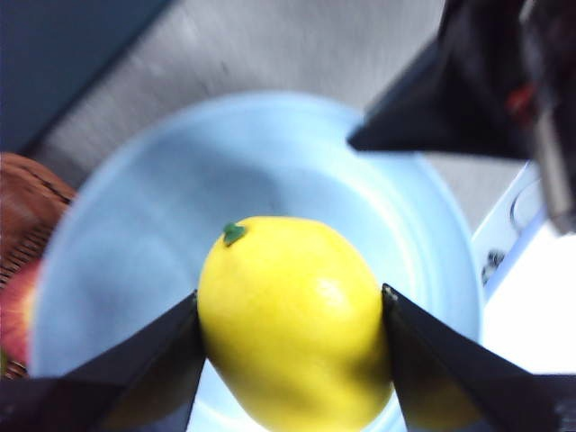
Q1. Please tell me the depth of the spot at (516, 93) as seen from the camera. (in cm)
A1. 13.6 centimetres

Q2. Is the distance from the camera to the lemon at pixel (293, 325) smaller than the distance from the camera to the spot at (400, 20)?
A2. yes

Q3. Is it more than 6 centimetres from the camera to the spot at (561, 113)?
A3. yes

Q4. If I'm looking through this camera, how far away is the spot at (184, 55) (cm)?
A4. 35.4 centimetres

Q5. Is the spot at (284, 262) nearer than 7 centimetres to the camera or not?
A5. no

